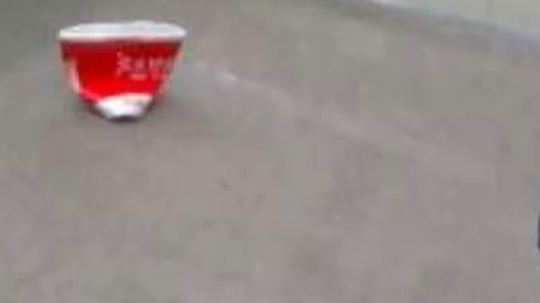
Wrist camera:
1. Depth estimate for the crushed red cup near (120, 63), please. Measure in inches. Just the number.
37.6
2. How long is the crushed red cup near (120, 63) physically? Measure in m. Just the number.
0.132
